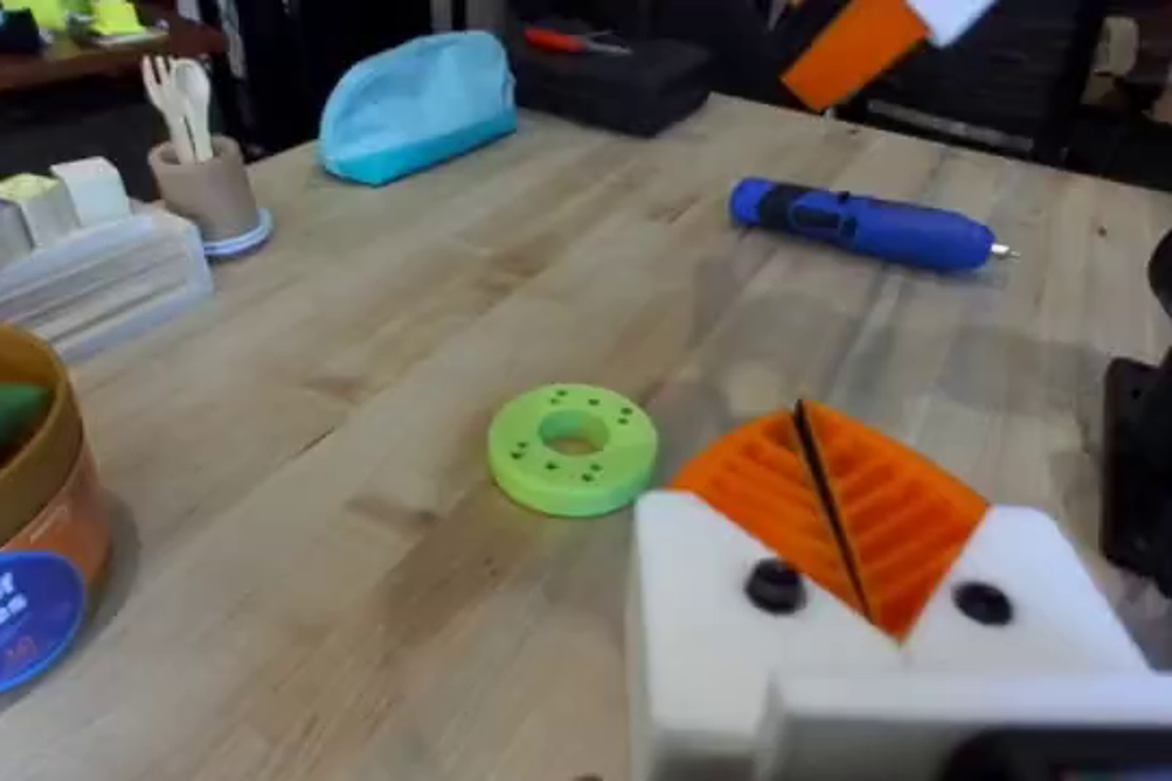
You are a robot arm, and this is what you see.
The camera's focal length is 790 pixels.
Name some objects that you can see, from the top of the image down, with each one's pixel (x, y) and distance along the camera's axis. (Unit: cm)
- red pliers: [541, 37]; 83.8 cm
- black case: [663, 83]; 80.8 cm
- light blue pouch: [417, 105]; 70.1 cm
- brown utensil cup: [215, 194]; 54.6 cm
- blue electric screwdriver: [916, 237]; 60.2 cm
- green plastic ring: [556, 450]; 42.3 cm

